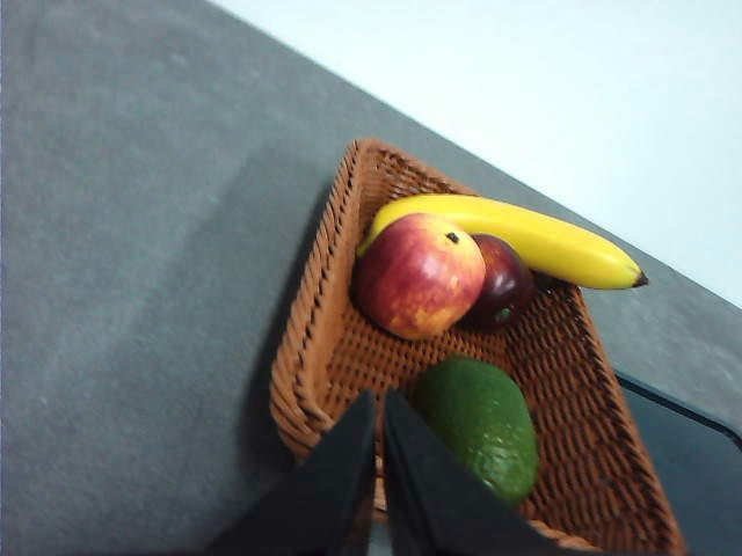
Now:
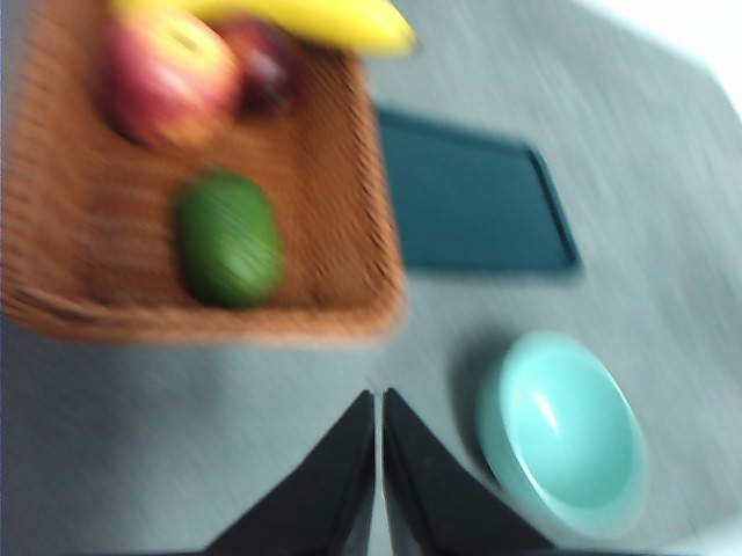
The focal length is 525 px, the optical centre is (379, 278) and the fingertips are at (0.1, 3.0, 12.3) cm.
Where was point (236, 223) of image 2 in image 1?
[497, 403]
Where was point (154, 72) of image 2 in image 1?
[425, 253]
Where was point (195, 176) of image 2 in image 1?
[419, 366]
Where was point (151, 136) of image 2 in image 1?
[398, 314]
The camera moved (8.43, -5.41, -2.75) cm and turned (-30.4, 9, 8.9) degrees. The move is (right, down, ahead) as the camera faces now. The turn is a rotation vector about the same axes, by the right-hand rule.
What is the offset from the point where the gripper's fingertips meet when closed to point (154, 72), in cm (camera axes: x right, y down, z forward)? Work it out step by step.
In image 1: (425, 253)
Lens distortion: small
Corrected for the turn = (425, 253) rotated by (30.4, -9, -8.9) degrees = (311, -65)
Shift in x = 311 - 154 = 157 px
Pixels from centre = 311 - 379 = -68 px
Depth = (focal length * move right - pixels from centre * move ahead) / shift = (525 * 8.43 - (-68) * (-2.75)) / 157 = (4425.75 - 187) / 157 = 4238.75 / 157 = 27.0 cm
Right of the camera = (x - centre x) * depth / focal length = (154 - 379) * 27.0 / 525 = -11.6 cm
Down from the camera = (y - centre y) * depth / focal length = (72 - 278) * 27.0 / 525 = -10.6 cm
From the fingertips = (right, down, depth) - fingertips = (-11.6, -10.6, 27.0) - (0.1, 3.0, 12.3) = (-11.7, -13.6, 14.7) cm
If I closed now, would that point be between the fingertips? no
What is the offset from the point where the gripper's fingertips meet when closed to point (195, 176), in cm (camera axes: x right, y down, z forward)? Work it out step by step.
In image 1: (419, 366)
Lens distortion: small
Corrected for the turn = (419, 366) rotated by (30.4, -9, -8.9) degrees = (325, 77)
Shift in x = 325 - 195 = 130 px
Pixels from centre = 325 - 379 = -54 px
Depth = (focal length * move right - pixels from centre * move ahead) / shift = (525 * 8.43 - (-54) * (-2.75)) / 130 = (4425.75 - 148.5) / 130 = 4277.25 / 130 = 32.9 cm
Right of the camera = (x - centre x) * depth / focal length = (195 - 379) * 32.9 / 525 = -11.5 cm
Down from the camera = (y - centre y) * depth / focal length = (176 - 278) * 32.9 / 525 = -6.4 cm
From the fingertips = (right, down, depth) - fingertips = (-11.5, -6.4, 32.9) - (0.1, 3.0, 12.3) = (-11.6, -9.4, 20.6) cm
If I closed now, would that point be between the fingertips? no
